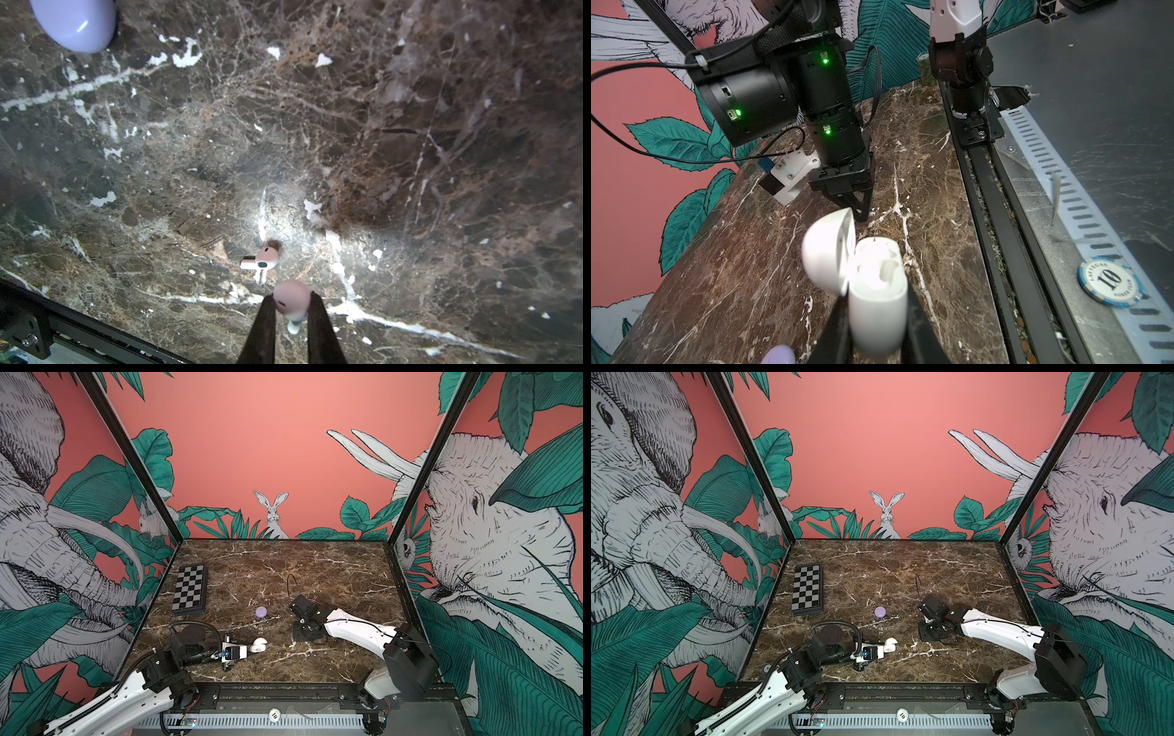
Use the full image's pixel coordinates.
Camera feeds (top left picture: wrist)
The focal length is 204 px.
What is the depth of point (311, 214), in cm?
13.4
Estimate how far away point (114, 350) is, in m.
0.225
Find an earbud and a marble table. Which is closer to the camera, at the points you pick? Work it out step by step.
Earbud: at (291, 298), depth ≈ 8.4 cm
Marble table: at (410, 126), depth ≈ 10.9 cm
Comparison: 8.4 < 10.9
Answer: earbud
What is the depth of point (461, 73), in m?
0.099
